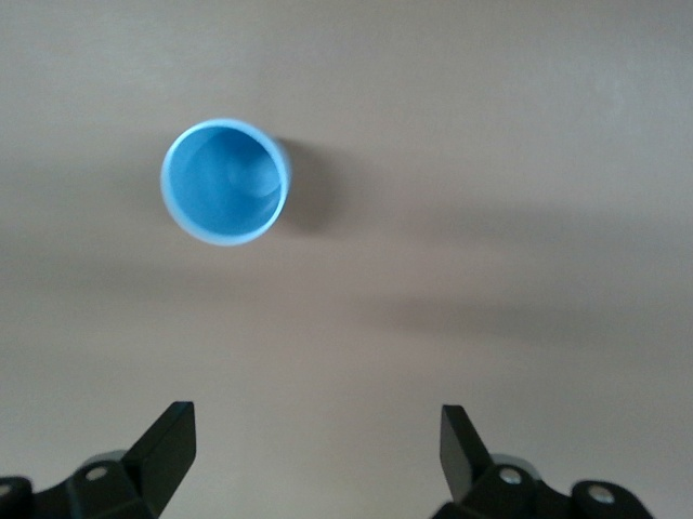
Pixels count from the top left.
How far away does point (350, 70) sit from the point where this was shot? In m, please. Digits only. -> 0.338
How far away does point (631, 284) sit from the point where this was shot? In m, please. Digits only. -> 0.388
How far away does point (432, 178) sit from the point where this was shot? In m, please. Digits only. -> 0.363
